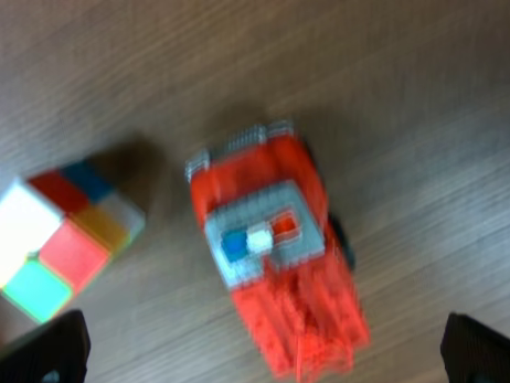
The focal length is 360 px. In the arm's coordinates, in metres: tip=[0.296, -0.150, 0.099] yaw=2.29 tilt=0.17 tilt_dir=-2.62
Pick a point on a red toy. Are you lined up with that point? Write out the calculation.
Red toy: at (261, 199)
Where the gripper would land: (264, 246)
Error right in the picture ≈ -0.002 m
Error up in the picture ≈ 0.018 m
Picture right, in the arm's axes = (cos(yaw), sin(yaw)) = (cos(2.29), sin(2.29)) = (-0.659, 0.752)
Picture up, in the arm's axes = (-sin(yaw), cos(yaw)) = (-0.752, -0.659)
Move = error right × picture right + error up × picture up = -0.002 × (-0.659, 0.752) + 0.018 × (-0.752, -0.659) = (-0.012, -0.013) m
New position = tip + move = (0.296, -0.150) + (-0.012, -0.013) = (0.284, -0.163) m
Length of the move = √((-0.012)² + (-0.013)²) = 0.018 m
Lined up (within 0.02 m)? 0.018 < 0.02, so yes
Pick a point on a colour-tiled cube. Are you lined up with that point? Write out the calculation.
Colour-tiled cube: at (62, 222)
Where the gripper would land: (264, 246)
Error right in the picture ≈ -0.084 m
Error up in the picture ≈ 0.010 m
Picture right, in the arm's axes = (cos(yaw), sin(yaw)) = (cos(2.29), sin(2.29)) = (-0.659, 0.752)
Picture up, in the arm's axes = (-sin(yaw), cos(yaw)) = (-0.752, -0.659)
Move = error right × picture right + error up × picture up = -0.084 × (-0.659, 0.752) + 0.010 × (-0.752, -0.659) = (0.048, -0.070) m
New position = tip + move = (0.296, -0.150) + (0.048, -0.070) = (0.344, -0.220) m
Length of the move = √(0.048² + (-0.070)²) = 0.085 m
Lined up (within 0.02 m)? 0.085 ≥ 0.02, so no
